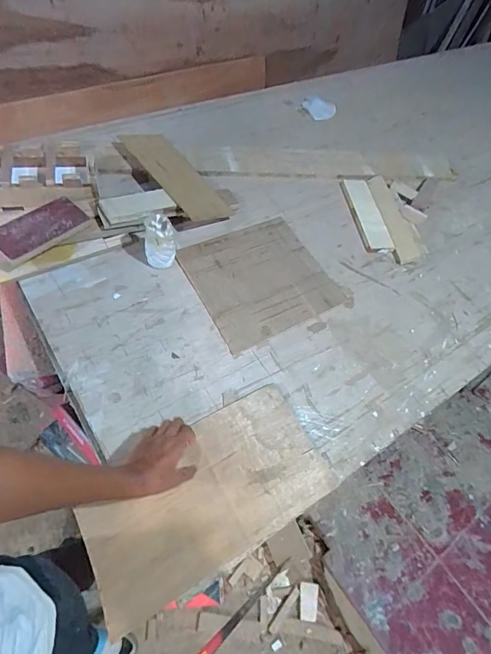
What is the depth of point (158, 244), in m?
0.841
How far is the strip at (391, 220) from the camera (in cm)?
109.9
